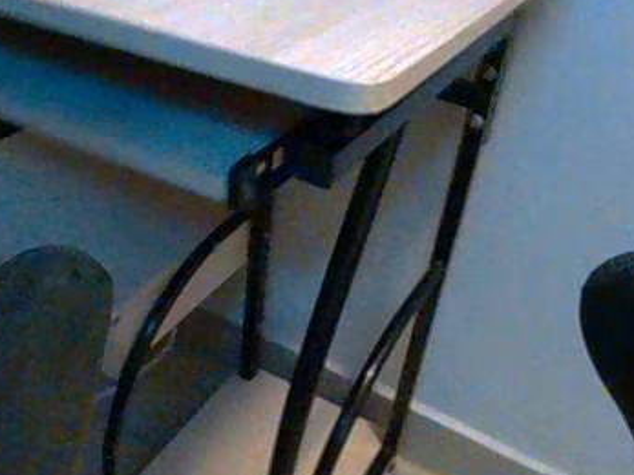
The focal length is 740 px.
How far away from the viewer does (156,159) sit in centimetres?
34.1

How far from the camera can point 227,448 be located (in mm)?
897

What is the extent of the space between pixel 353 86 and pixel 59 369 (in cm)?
20.5

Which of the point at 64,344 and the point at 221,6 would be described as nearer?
the point at 64,344

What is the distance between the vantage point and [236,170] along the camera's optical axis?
1.088 ft

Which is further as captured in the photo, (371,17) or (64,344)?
(371,17)

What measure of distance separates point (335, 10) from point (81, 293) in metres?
0.269

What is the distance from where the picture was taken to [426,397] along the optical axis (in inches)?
35.72

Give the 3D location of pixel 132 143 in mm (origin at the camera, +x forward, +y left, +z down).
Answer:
(346, 87, -45)

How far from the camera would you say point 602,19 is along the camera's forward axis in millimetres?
603

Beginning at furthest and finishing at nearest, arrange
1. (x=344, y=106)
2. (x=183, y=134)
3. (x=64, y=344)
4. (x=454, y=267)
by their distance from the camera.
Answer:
(x=454, y=267), (x=183, y=134), (x=344, y=106), (x=64, y=344)

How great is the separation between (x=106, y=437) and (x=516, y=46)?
0.542 metres

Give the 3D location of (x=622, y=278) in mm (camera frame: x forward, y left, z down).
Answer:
(94, -38, 5)

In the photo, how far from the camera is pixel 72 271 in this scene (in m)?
0.090

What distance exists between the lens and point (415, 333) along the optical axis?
2.714ft

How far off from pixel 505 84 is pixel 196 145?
15.90 inches

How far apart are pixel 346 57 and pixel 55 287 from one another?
0.720 feet

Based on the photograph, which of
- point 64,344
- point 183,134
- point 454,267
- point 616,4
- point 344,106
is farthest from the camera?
point 454,267

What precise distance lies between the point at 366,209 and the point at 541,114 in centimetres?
29.5

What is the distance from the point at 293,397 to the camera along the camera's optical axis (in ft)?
1.742

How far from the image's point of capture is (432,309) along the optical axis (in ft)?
2.584

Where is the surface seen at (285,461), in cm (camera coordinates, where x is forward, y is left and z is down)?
(56.5, 2.4, 16.9)

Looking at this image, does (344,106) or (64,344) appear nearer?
(64,344)
